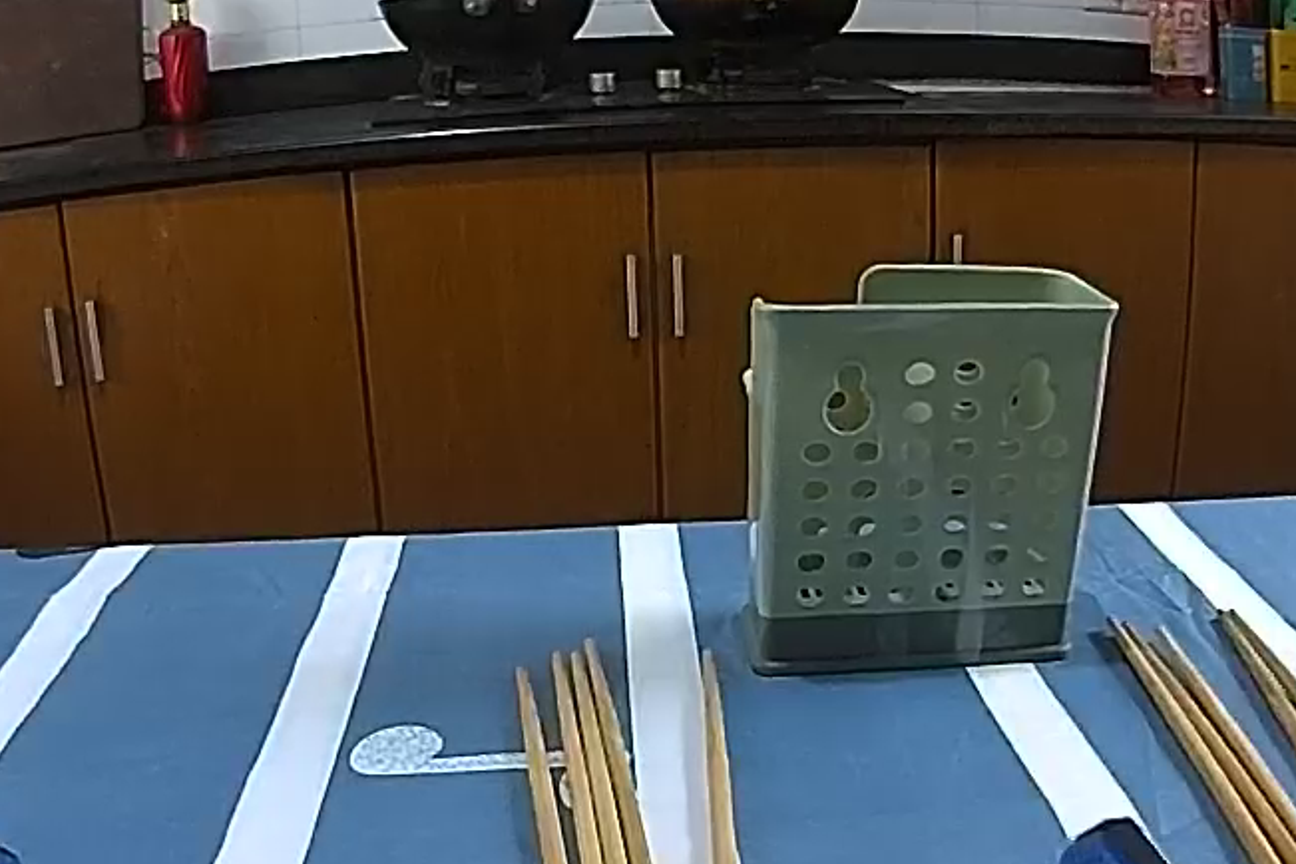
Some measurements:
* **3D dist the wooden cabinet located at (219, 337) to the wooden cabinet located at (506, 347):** 366 mm
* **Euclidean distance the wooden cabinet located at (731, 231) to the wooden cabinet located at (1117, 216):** 551 mm
